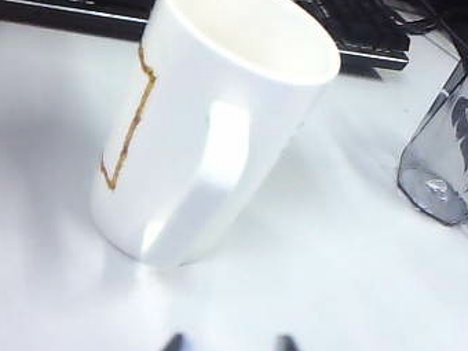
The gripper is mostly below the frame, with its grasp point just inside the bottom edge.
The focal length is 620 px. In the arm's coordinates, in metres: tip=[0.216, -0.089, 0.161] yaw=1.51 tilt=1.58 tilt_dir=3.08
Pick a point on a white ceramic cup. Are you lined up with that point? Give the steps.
White ceramic cup: at (237, 64)
Going straight down, the gripper lands: below the image
Offset right in the image ≈ -0.003 m
Offset up in the image ≈ 0.144 m
Image right, in the arm's axes = (cos(yaw), sin(yaw)) = (cos(1.51), sin(1.51)) = (0.061, 0.998)
Image up, in the arm's axes = (-sin(yaw), cos(yaw)) = (-0.998, 0.061)
Move = offset right × image right + offset up × image up = -0.003 × (0.061, 0.998) + 0.144 × (-0.998, 0.061) = (-0.144, 0.006) m
New position = tip + move = (0.216, -0.089) + (-0.144, 0.006) = (0.072, -0.083) m
Length of the move = √((-0.144)² + 0.006²) = 0.144 m
Lined up (within 0.02 m)? 0.144 ≥ 0.02, so no
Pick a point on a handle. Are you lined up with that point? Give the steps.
Handle: at (169, 236)
Going straight down, the gripper lands: below the image
Offset right in the image ≈ -0.002 m
Offset up in the image ≈ 0.126 m
Image right, in the arm's axes = (cos(yaw), sin(yaw)) = (cos(1.51), sin(1.51)) = (0.061, 0.998)
Image up, in the arm's axes = (-sin(yaw), cos(yaw)) = (-0.998, 0.061)
Move = offset right × image right + offset up × image up = -0.002 × (0.061, 0.998) + 0.126 × (-0.998, 0.061) = (-0.126, 0.006) m
New position = tip + move = (0.216, -0.089) + (-0.126, 0.006) = (0.090, -0.083) m
Length of the move = √((-0.126)² + 0.006²) = 0.126 m
Lined up (within 0.02 m)? 0.126 ≥ 0.02, so no
